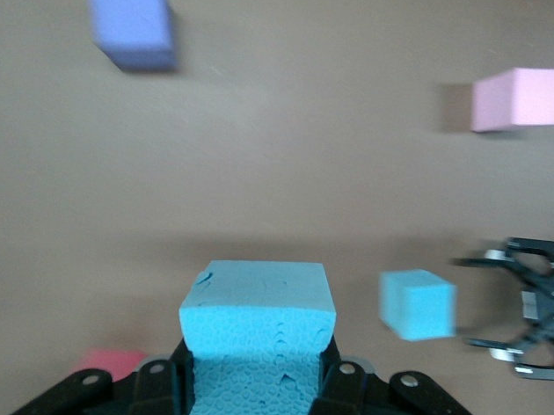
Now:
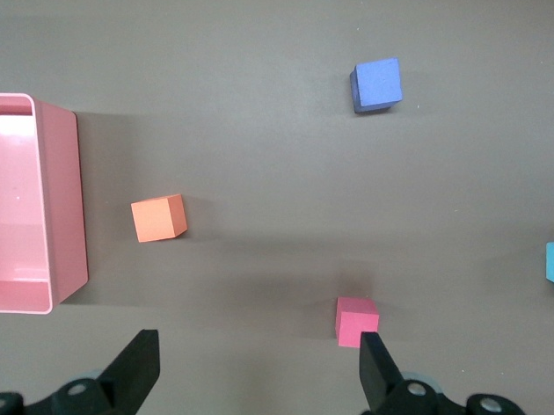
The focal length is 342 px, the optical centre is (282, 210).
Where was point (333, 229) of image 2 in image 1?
[81, 245]
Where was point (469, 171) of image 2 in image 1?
[283, 172]
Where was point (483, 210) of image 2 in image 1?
[301, 226]
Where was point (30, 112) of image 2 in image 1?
out of view
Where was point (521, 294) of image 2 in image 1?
[348, 338]
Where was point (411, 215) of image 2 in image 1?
[203, 229]
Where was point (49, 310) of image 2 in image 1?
out of view
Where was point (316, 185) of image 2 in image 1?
[52, 173]
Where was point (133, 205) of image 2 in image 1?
out of view
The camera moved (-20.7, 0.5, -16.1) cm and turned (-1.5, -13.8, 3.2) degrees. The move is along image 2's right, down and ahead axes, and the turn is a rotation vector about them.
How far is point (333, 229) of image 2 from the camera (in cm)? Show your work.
In image 1: (81, 245)
Lens distortion: small
With the camera's turn undone = (81, 245) rotated by (1.5, 13.8, -3.2) degrees = (182, 241)
Disparity in x = 182 - 333 = -151 px
Pixels from centre = 182 - 282 = -100 px
Depth = (focal length × move right - pixels from centre × move ahead) / disparity = (342 × (-20.7) - (-100) × (-16.1)) / (-151) = (-7079.4 - 1610) / (-151) = -8689.4 / (-151) = 57.5 cm
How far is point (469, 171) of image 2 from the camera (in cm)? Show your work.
In image 1: (283, 172)
Lens distortion: small
With the camera's turn undone = (283, 172) rotated by (1.5, 13.8, -3.2) degrees = (365, 159)
Disparity in x = 365 - 469 = -104 px
Pixels from centre = 365 - 282 = 83 px
Depth = (focal length × move right - pixels from centre × move ahead) / disparity = (342 × (-20.7) - 83 × (-16.1)) / (-104) = (-7079.4 - (-1336.3)) / (-104) = -5743.1 / (-104) = 55.2 cm
